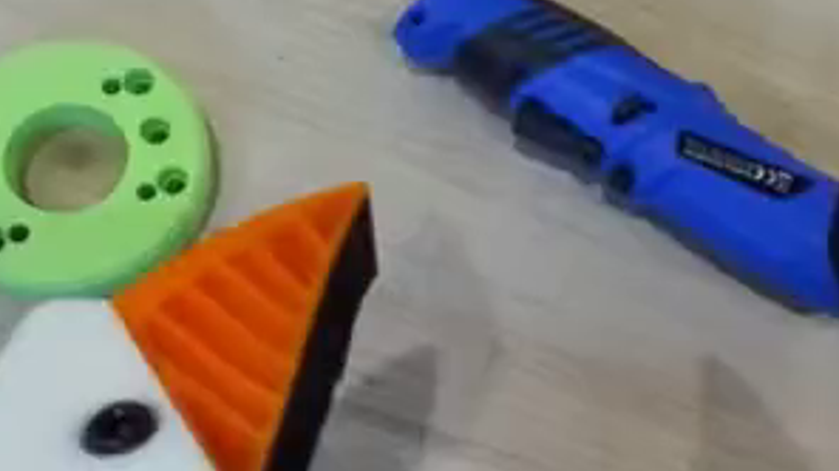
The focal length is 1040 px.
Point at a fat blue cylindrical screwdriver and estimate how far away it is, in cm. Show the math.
Pixel: (624, 134)
Endpoints: (603, 195), (676, 76)
Apparent span = sqrt((676 - 603)^2 + (195 - 76)^2) = 140 px
Physical span: about 5.1 cm
Distance from the camera = focal length * physical span / apparent span = 1040 * 5.1 / 140 = 37.9 cm
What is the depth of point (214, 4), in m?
0.396
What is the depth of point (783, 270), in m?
0.372
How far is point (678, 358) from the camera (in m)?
0.384
